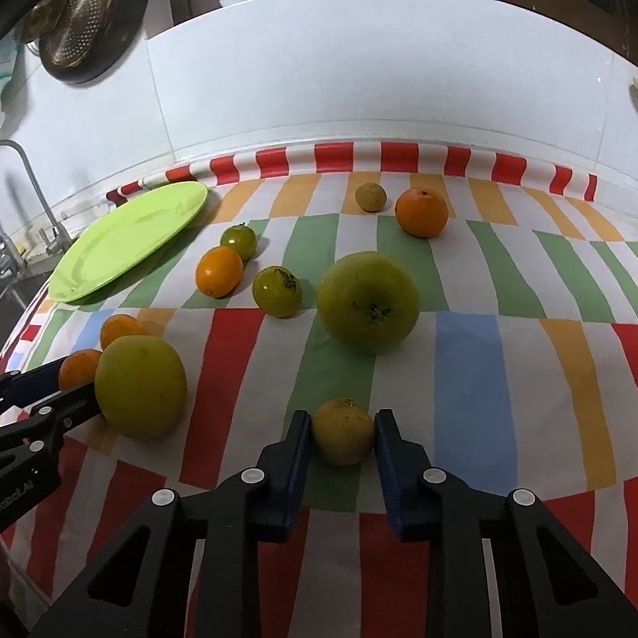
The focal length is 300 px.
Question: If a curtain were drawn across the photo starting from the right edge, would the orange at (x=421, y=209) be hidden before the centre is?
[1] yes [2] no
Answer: 1

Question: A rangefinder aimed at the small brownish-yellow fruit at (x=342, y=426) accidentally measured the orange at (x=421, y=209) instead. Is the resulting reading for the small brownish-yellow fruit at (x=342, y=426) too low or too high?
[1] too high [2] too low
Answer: 1

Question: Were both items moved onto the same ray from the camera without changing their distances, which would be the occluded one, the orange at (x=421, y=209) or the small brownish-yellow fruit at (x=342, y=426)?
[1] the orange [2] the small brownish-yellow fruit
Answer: 1

